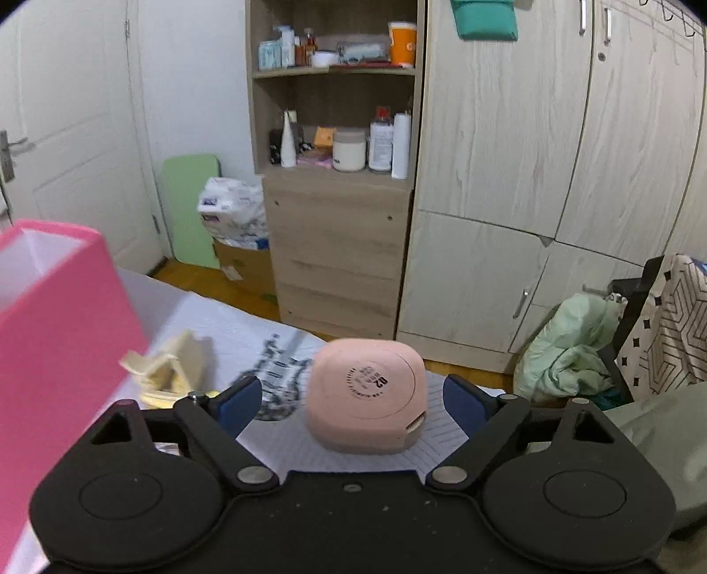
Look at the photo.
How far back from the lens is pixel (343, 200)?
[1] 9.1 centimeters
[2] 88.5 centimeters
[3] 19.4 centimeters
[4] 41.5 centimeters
2
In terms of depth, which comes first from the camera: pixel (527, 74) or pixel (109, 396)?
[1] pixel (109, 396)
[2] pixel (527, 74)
1
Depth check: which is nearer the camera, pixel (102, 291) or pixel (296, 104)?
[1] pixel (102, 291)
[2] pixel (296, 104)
1
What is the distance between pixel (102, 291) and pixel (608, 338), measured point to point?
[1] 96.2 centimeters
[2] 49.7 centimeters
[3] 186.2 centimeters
1
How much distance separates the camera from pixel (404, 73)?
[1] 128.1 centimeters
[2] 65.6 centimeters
2
